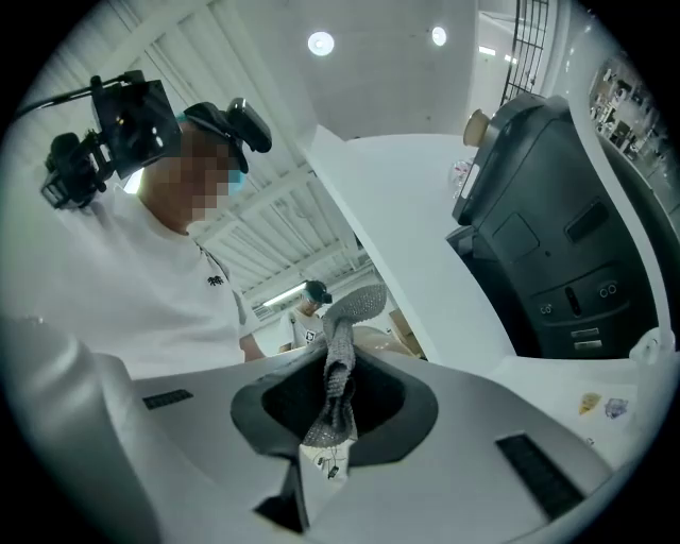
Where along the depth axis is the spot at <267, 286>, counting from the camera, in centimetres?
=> 312.9
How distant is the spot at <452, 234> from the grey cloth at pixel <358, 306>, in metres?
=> 1.004
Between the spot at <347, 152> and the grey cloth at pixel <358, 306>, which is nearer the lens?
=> grey cloth at pixel <358, 306>
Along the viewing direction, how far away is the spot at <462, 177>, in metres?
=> 0.443
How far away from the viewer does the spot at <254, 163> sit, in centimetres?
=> 135.3
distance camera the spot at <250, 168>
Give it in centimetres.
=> 137.7
